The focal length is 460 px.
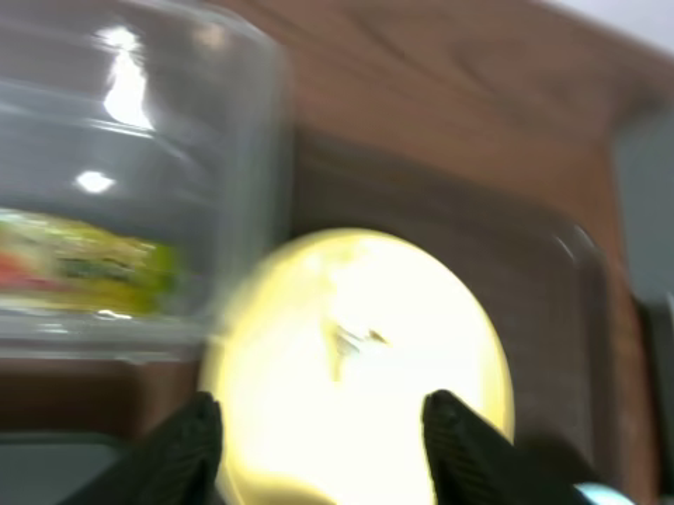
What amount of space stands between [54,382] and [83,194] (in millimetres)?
97

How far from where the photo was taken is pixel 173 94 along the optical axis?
0.889ft

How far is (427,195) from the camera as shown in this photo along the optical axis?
1.081ft

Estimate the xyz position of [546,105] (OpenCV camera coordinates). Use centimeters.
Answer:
(18.7, -13.1, 41.3)

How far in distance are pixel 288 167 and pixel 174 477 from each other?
236 mm

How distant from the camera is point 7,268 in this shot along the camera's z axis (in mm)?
206

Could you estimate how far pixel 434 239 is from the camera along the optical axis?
1.062ft

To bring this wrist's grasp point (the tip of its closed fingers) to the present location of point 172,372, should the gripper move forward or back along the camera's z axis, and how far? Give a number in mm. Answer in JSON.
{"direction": "forward", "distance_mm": 141}

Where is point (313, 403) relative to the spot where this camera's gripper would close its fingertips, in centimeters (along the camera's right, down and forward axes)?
(-0.9, 5.2, 16.5)

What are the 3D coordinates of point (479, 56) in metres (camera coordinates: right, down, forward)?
(0.121, -0.167, 0.393)

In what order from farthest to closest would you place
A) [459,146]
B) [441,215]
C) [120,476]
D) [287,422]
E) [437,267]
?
[459,146] > [441,215] > [437,267] > [287,422] > [120,476]

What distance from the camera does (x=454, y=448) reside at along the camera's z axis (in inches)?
2.93

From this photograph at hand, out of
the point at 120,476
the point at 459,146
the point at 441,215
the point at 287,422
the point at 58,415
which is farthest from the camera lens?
the point at 459,146

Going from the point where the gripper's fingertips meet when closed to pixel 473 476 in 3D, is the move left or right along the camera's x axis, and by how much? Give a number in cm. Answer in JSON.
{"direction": "right", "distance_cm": 2.5}

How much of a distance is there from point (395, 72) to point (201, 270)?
0.215 m

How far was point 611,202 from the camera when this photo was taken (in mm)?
415

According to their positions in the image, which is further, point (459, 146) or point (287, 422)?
point (459, 146)

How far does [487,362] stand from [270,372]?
0.139 meters

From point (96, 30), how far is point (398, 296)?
24.2cm

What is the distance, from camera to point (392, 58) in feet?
1.157

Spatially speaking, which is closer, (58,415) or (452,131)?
(58,415)

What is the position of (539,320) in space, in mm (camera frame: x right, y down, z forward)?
(150, 51, 344)

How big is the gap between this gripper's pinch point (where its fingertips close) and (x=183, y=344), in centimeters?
16.5

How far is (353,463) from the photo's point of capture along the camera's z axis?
26.0 centimetres

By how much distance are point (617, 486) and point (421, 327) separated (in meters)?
0.193

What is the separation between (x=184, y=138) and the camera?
266mm

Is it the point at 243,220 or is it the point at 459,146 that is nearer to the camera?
the point at 243,220
